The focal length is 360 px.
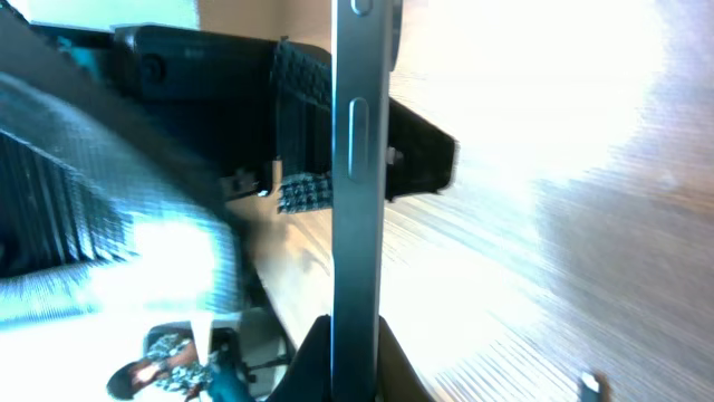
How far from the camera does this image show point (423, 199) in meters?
0.350

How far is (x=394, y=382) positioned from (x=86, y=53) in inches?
4.77

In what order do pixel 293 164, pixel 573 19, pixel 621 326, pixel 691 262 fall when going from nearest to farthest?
1. pixel 293 164
2. pixel 691 262
3. pixel 621 326
4. pixel 573 19

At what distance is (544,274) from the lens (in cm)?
24.5

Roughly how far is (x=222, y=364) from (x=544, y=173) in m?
2.412

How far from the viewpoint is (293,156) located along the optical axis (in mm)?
140

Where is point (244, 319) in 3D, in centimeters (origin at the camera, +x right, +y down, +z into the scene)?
(-76.3, 84.0, 253.1)

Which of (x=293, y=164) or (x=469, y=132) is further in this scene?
(x=469, y=132)

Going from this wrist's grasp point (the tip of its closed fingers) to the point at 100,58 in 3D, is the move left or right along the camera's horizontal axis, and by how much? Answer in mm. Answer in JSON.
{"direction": "left", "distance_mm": 75}

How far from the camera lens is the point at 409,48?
0.372 meters

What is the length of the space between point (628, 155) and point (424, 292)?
0.203 metres

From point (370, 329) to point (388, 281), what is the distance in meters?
0.338

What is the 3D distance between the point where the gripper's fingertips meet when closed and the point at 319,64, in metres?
0.084

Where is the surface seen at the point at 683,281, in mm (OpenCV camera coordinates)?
(168, 42, 183)

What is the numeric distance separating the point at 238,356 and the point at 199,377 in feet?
0.902

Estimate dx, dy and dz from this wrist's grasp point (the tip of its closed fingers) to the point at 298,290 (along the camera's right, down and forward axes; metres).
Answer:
(-0.094, 0.119, 0.520)

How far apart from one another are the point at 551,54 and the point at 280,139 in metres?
0.205

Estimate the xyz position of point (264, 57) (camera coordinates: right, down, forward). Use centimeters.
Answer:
(-3.3, -5.3, 13.5)

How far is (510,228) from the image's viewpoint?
0.268m

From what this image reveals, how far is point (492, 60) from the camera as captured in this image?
11.20 inches

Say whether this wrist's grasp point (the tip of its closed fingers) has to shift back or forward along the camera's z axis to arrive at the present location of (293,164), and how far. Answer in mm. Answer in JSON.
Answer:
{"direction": "forward", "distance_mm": 46}

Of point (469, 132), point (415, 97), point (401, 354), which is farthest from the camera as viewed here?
point (415, 97)

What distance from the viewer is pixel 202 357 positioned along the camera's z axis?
7.066ft

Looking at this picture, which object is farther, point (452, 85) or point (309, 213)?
point (309, 213)

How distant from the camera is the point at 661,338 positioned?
19.0cm

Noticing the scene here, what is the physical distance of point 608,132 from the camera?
8.38 inches

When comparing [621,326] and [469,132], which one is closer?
[621,326]
